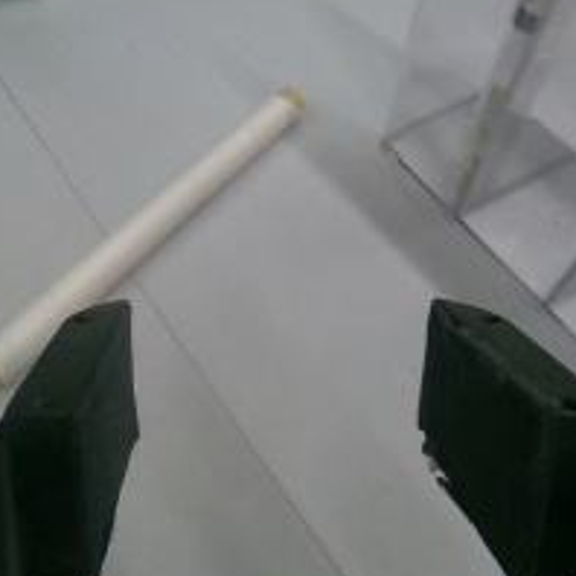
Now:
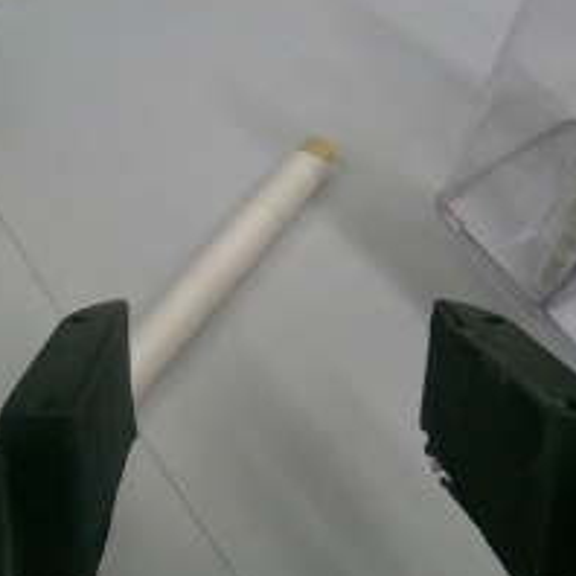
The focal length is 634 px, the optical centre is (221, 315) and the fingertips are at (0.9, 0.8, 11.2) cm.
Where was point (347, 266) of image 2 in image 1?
[310, 182]
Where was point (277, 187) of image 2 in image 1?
[258, 119]
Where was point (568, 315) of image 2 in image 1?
[476, 220]
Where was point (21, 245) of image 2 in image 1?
[57, 158]
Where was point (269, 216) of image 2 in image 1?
[249, 140]
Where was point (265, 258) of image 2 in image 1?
[245, 173]
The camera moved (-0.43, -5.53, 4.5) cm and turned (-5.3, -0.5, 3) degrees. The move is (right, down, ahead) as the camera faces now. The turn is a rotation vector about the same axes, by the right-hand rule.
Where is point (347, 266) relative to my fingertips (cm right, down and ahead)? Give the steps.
Match in image 1: (310, 182)
Lens distortion: small
With the camera's turn undone = (310, 182) rotated by (5.3, 0.5, -3) degrees = (309, 114)
Disparity in y = 114 − 266 = -152 px
Pixels from centre = 114 − 315 = -201 px
Depth = (focal length × move down − pixels from centre × move ahead) / disparity = (634 × (-5.53) − (-201) × 4.5) / (-152) = (-3506.02 − (-904.5)) / (-152) = -2601.52 / (-152) = 17.1 cm
Right of the camera = (x − centre x) × depth / focal length = (347 − 221) × 17.1 / 634 = 3.4 cm
Down from the camera = (y − centre y) × depth / focal length = (266 − 315) × 17.1 / 634 = -1.3 cm
From the fingertips = (right, down, depth) − fingertips = (3.4, -1.3, 17.1) − (0.9, 0.8, 11.2) = (2.5, -2.1, 5.9) cm
Would closing now pinch that exact spot? no
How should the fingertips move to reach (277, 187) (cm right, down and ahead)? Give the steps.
Match in image 1: (258, 119)
Lens distortion: small
With the camera's turn undone = (258, 119) rotated by (5.3, 0.5, -3) degrees = (253, 51)
Disparity in y = 51 − 187 = -136 px
Pixels from centre = 51 − 315 = -264 px
Depth = (focal length × move down − pixels from centre × move ahead) / disparity = (634 × (-5.53) − (-264) × 4.5) / (-136) = (-3506.02 − (-1188)) / (-136) = -2318.02 / (-136) = 17.0 cm
Right of the camera = (x − centre x) × depth / focal length = (277 − 221) × 17.0 / 634 = 1.5 cm
Down from the camera = (y − centre y) × depth / focal length = (187 − 315) × 17.0 / 634 = -3.4 cm
From the fingertips = (right, down, depth) − fingertips = (1.5, -3.4, 17.0) − (0.9, 0.8, 11.2) = (0.6, -4.2, 5.8) cm
Would closing now pinch that exact spot? no
